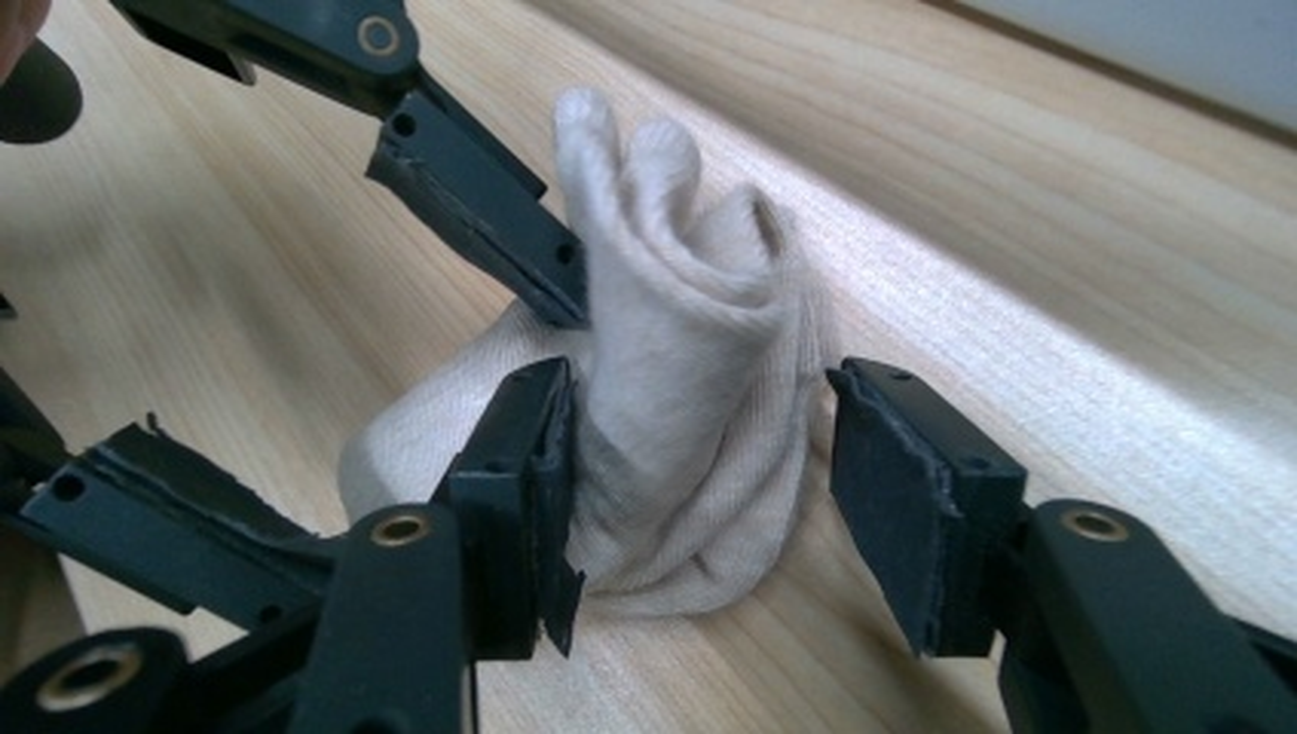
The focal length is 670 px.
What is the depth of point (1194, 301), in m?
0.10
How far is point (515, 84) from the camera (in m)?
0.17
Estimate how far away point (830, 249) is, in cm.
12.4
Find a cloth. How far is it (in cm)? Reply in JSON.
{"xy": [698, 356], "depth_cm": 7.4}
